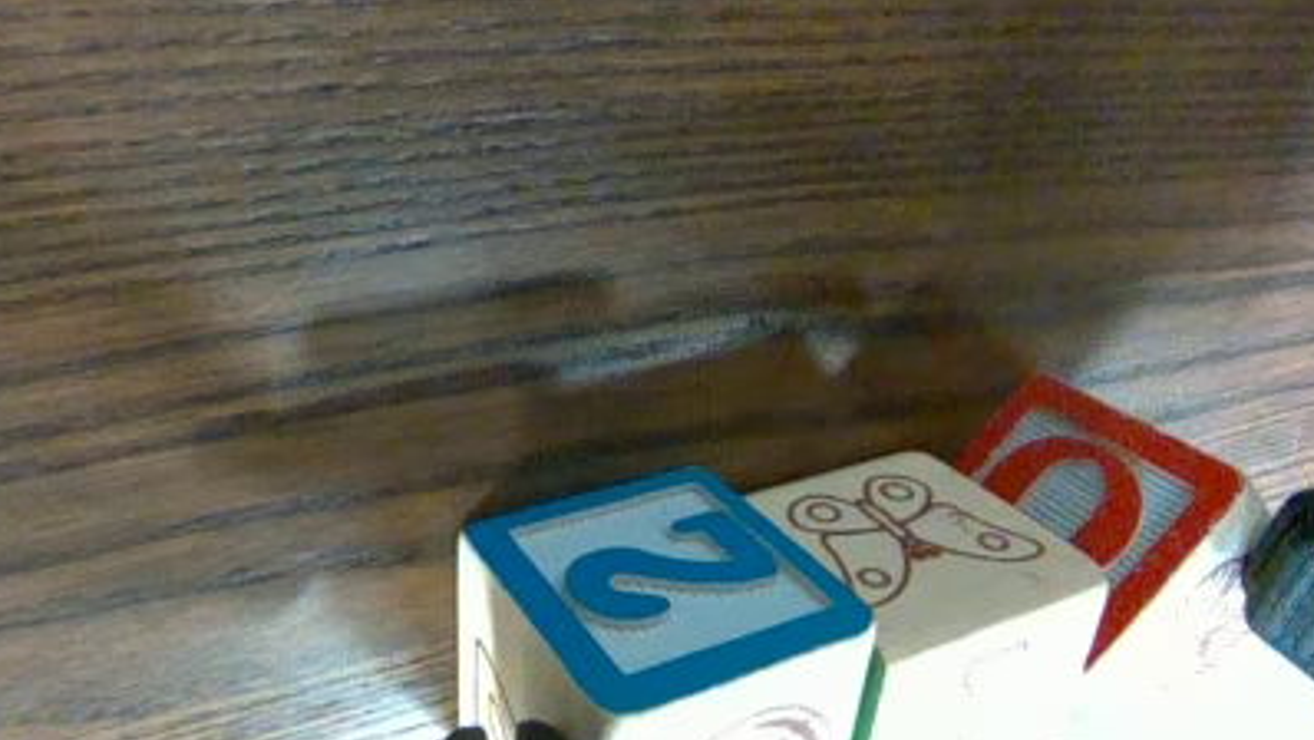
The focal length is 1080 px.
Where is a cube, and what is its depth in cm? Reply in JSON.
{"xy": [665, 632], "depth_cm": 9.5}
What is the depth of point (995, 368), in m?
0.136
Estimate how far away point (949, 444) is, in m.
0.139
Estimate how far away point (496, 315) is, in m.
0.101
